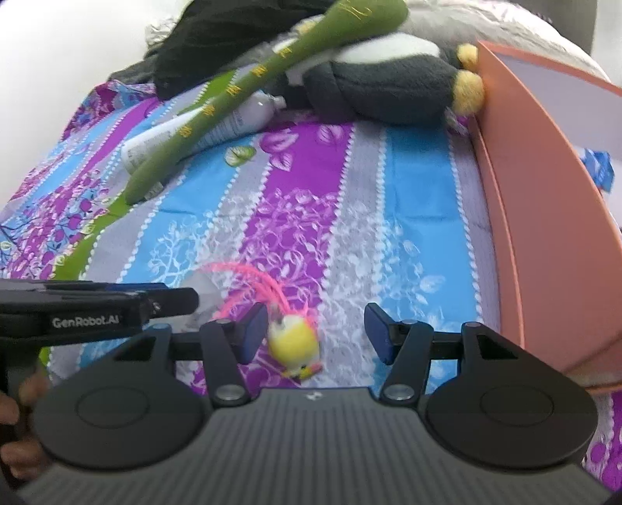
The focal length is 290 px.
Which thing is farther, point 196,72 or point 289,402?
point 196,72

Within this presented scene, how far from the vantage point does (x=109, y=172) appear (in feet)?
1.13

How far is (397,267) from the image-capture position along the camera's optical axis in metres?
0.20

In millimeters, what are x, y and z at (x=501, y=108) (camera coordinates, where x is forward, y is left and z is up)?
(188, -156, 111)

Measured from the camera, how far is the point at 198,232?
258 mm

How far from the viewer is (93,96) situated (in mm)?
582

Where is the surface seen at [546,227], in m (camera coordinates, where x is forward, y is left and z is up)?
(0.119, -0.124, 0.007)

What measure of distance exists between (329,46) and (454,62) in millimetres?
155

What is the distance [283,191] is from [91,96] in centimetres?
80.1

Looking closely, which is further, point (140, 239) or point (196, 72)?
point (196, 72)

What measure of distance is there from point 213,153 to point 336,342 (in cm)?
27.7

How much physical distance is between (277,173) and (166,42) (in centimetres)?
53.8

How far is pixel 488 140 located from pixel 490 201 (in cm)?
6.3

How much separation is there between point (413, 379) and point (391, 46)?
1.081ft

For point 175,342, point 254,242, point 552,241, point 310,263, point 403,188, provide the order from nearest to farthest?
point 175,342 < point 552,241 < point 310,263 < point 254,242 < point 403,188

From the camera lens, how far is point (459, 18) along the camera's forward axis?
1.348 ft

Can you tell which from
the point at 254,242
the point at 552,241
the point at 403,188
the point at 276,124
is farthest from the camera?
the point at 276,124

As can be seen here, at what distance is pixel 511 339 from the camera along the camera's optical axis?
138 mm

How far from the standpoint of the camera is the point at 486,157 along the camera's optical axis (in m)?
0.23

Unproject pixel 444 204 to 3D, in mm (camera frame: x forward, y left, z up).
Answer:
(237, -113, 31)

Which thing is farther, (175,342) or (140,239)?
(140,239)

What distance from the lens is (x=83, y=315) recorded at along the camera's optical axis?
0.09 m

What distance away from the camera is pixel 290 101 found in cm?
35.0
